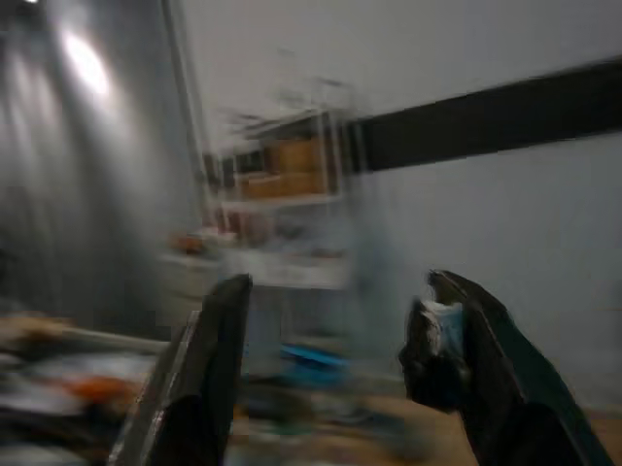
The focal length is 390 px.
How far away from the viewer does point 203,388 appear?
0.222ft

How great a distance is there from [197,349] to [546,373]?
62 millimetres

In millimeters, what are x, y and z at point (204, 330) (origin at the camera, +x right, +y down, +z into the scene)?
(-20, 20, 76)

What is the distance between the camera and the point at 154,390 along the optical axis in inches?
2.64

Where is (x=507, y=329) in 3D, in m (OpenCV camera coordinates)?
(0.038, 0.020, 0.076)

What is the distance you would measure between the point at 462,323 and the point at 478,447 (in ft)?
0.080

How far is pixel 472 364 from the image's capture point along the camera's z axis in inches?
3.17

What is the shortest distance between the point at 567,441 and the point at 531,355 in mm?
14

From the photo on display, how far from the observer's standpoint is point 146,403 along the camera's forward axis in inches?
2.57

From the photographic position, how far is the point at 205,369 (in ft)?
0.227

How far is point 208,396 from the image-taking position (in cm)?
7.0

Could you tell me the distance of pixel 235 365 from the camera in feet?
0.290

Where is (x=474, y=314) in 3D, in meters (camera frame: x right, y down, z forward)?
(0.034, 0.018, 0.082)

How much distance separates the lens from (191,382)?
6.7cm

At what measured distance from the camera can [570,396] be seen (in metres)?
0.066
